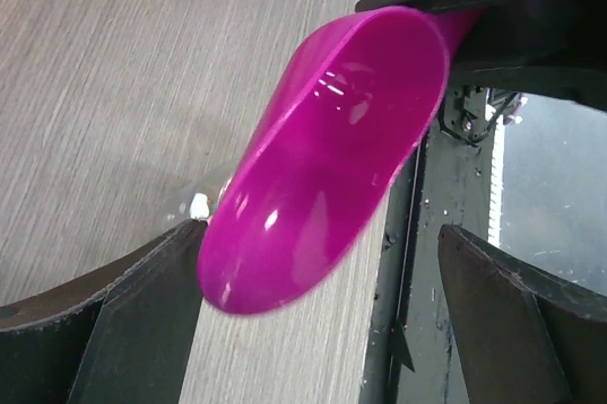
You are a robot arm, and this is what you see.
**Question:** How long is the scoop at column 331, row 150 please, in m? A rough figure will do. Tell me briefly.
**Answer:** At full length, the scoop at column 331, row 150 measures close to 0.11 metres.

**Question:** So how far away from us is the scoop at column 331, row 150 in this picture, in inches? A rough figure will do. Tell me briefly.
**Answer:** The camera is separated from the scoop at column 331, row 150 by 7 inches.

